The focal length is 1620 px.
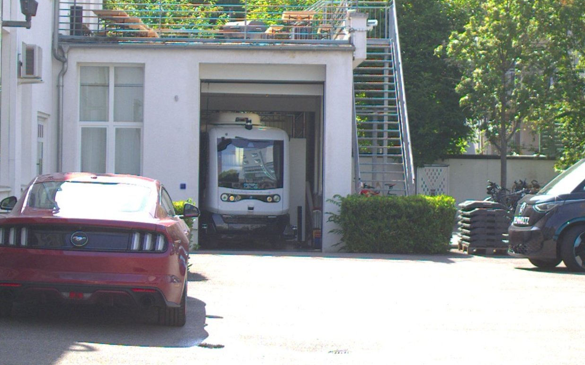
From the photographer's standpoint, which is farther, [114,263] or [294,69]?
[294,69]

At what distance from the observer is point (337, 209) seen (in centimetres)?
3476

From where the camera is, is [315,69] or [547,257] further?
[315,69]

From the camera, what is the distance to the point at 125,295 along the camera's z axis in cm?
1419

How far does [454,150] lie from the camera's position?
1655 inches

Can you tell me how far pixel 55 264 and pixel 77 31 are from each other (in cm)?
2056

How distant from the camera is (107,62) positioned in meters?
31.2

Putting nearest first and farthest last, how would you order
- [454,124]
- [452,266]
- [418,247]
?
[452,266]
[418,247]
[454,124]

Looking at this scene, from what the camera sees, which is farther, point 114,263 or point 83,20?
point 83,20

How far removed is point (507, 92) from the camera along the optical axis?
3779cm

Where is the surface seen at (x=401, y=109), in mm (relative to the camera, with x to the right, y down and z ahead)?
(2683, -1792, 40037)

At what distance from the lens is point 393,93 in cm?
4215

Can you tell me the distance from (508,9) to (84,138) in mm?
11732

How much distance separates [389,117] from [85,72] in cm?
892

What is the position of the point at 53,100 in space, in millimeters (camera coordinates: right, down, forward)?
(-4273, -1447, 28880)

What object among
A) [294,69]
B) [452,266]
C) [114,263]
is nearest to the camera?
[114,263]

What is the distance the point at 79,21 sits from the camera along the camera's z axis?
34.2m

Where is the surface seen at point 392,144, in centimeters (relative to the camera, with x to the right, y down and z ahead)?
(232, -86, 3751)

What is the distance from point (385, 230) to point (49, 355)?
1728cm

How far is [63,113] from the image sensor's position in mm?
30541

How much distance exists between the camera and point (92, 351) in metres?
13.0

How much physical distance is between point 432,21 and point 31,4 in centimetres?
1889

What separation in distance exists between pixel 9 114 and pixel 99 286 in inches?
348
